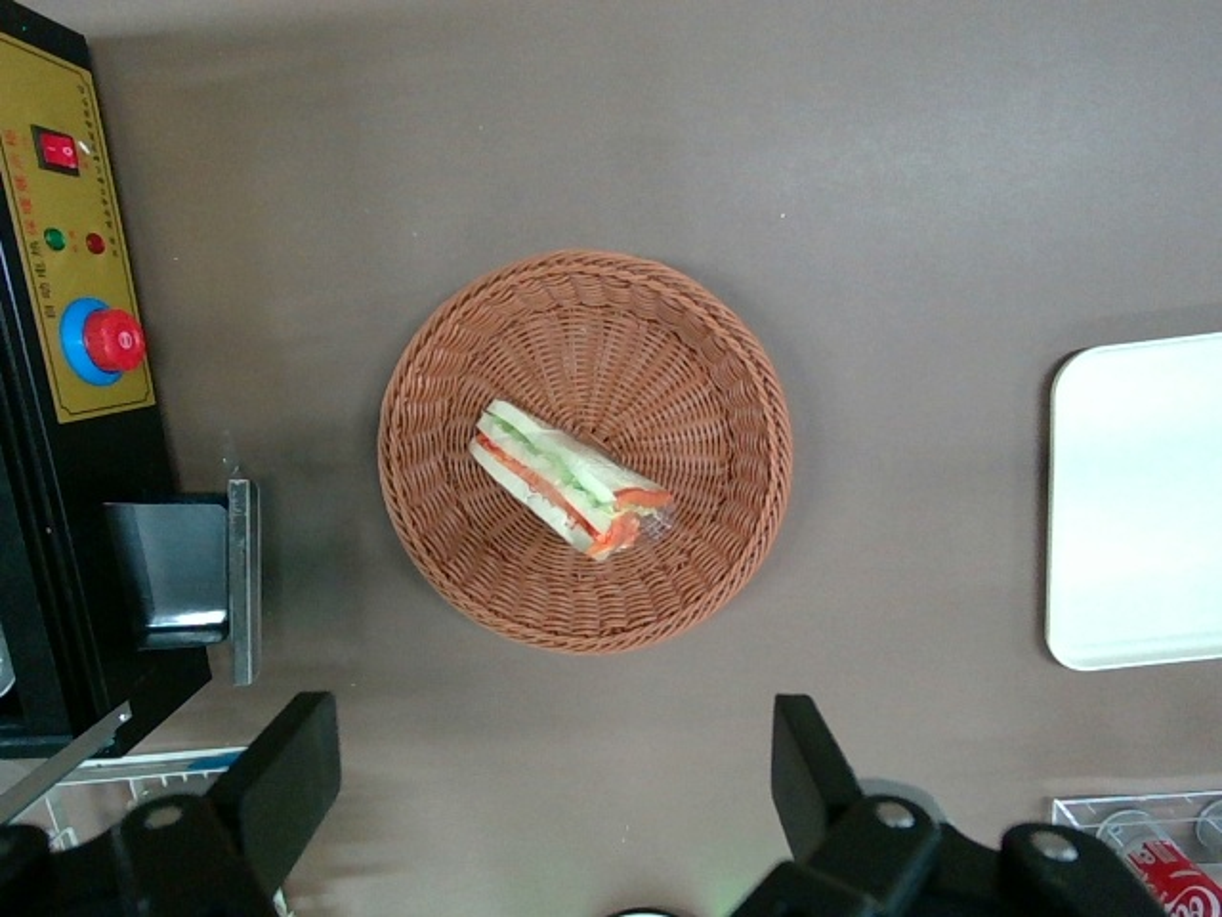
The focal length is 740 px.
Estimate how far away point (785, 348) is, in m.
0.555
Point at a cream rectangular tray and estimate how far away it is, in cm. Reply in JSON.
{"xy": [1140, 499], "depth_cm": 57.2}
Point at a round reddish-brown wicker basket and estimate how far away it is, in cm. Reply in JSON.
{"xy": [709, 346], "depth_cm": 52.2}
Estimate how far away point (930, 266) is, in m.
0.537
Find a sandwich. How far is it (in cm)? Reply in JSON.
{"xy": [568, 480], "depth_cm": 48.3}
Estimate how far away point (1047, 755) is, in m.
0.632
